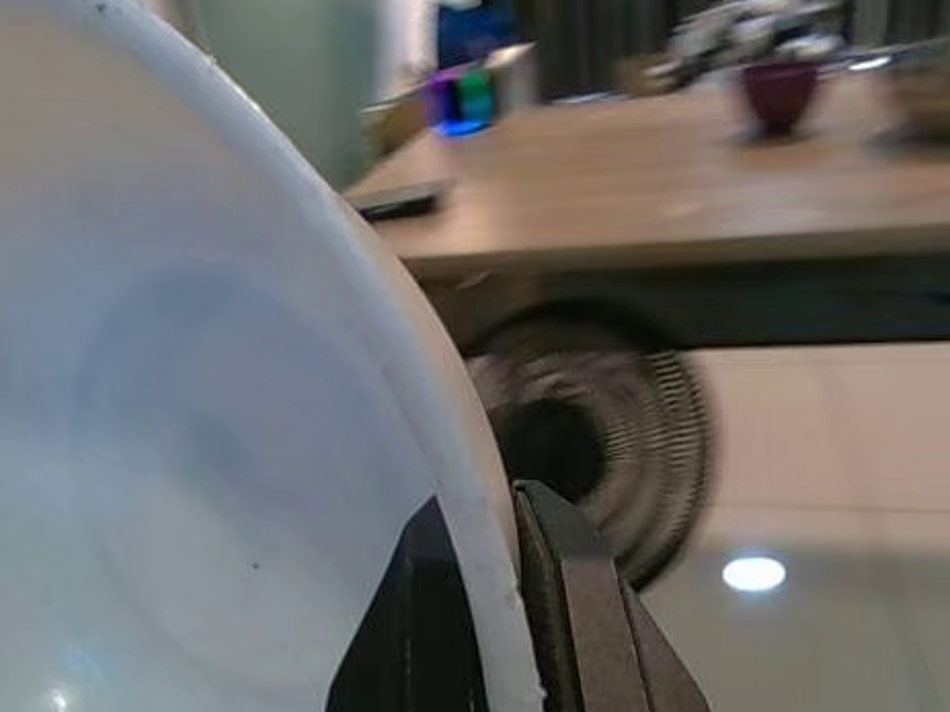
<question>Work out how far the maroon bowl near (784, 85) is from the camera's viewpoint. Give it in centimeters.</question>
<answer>81.7</answer>
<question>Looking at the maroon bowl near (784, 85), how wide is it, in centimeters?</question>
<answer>6.2</answer>
